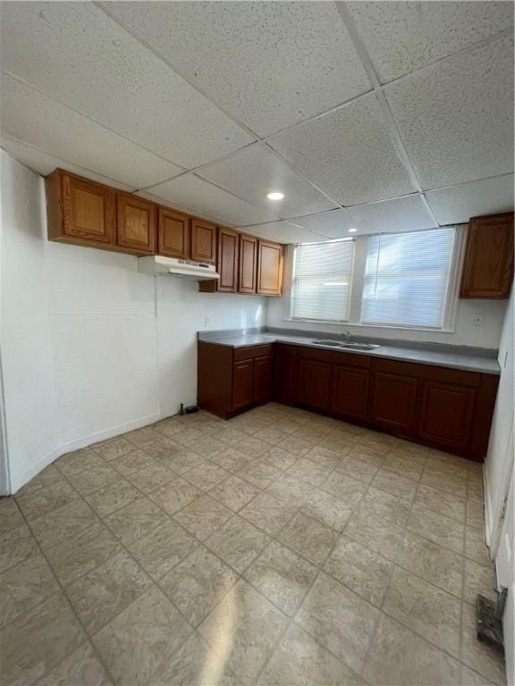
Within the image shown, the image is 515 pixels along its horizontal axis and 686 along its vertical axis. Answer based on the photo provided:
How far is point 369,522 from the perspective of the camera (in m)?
1.82

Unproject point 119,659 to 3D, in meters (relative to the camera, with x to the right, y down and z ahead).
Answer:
(-0.54, 1.25, 1.09)

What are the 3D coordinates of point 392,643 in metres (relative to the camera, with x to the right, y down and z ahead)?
(0.57, 1.28, 1.17)

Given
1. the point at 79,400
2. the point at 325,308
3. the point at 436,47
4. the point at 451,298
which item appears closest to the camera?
the point at 436,47

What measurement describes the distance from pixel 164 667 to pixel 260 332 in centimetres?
378

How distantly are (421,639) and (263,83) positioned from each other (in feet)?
8.05

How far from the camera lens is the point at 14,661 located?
42.0 inches

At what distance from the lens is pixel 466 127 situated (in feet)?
4.48

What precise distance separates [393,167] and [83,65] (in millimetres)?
1732

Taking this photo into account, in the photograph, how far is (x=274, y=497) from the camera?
2.04 meters

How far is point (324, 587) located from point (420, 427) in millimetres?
2003

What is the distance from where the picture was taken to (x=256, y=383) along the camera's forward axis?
3.60 meters

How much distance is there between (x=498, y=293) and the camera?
260 cm

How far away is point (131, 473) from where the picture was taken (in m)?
2.24

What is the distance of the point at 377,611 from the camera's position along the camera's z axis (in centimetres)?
129

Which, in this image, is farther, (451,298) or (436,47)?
(451,298)

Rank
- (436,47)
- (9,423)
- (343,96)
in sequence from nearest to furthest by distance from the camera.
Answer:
1. (436,47)
2. (343,96)
3. (9,423)

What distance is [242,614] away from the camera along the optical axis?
1259 millimetres

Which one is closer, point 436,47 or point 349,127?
point 436,47

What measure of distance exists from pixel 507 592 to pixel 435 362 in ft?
5.97

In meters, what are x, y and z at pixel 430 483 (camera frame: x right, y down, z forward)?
(1.42, 1.15, 2.26)

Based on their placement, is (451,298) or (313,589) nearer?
(313,589)

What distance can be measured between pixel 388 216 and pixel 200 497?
3.05 meters
